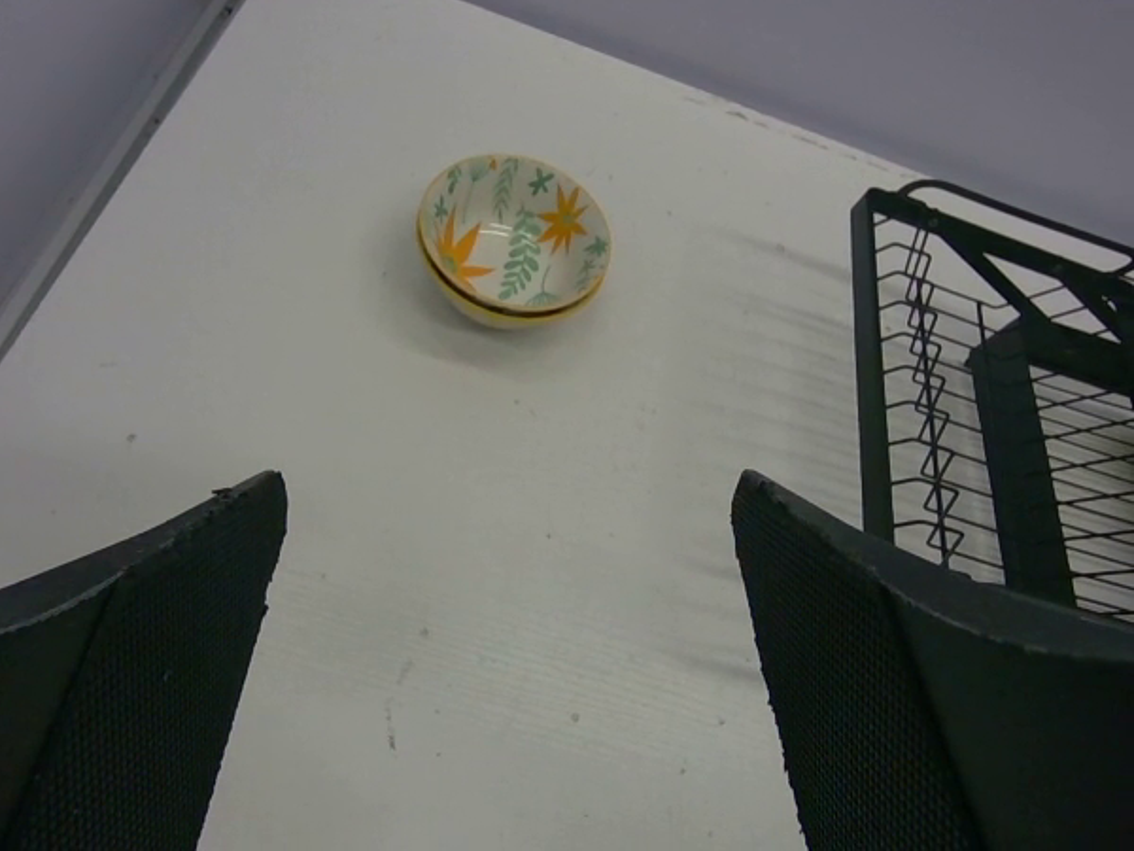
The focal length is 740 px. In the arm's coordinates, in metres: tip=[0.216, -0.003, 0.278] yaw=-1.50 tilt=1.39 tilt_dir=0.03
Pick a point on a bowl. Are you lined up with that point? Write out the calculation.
Bowl: pixel (515, 237)
Spot straight below the gripper: (388, 716)
Gap right in the picture ≈ 0.051 m
Gap up in the picture ≈ 0.302 m
Picture right, in the arm's axes = (cos(yaw), sin(yaw)) = (cos(-1.50), sin(-1.50)) = (0.071, -0.997)
Picture up, in the arm's axes = (-sin(yaw), cos(yaw)) = (0.997, 0.071)
Move = gap right × picture right + gap up × picture up = 0.051 × (0.071, -0.997) + 0.302 × (0.997, 0.071) = (0.305, -0.029) m
Target = tip + move = (0.216, -0.003) + (0.305, -0.029) = (0.521, -0.032) m
Length of the move = √(0.305² + (-0.029)²) = 0.306 m
Lined up (within 0.02 m)? 0.306 ≥ 0.02, so no
